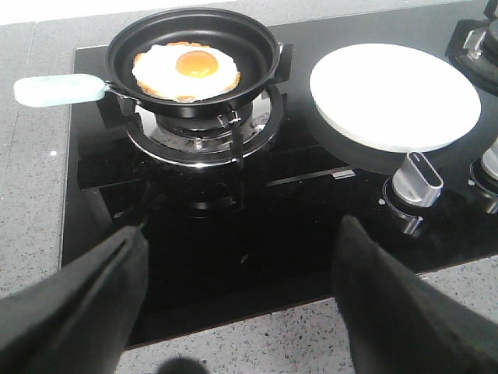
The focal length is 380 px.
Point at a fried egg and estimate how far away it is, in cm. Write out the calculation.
Pixel: (182, 72)
Opposite edges: (134, 66), (239, 78)
Span in the image = √((239 − 134)² + (78 − 66)²) = 106 px
True span ≈ 10.4 cm
Depth = focal length × true span / span in the image = 380 × 10.4 / 106 = 37.3 cm
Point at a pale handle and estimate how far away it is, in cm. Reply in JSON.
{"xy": [50, 89], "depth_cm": 28.3}
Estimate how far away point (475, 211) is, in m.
0.35
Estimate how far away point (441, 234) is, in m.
0.33
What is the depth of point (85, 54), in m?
0.52
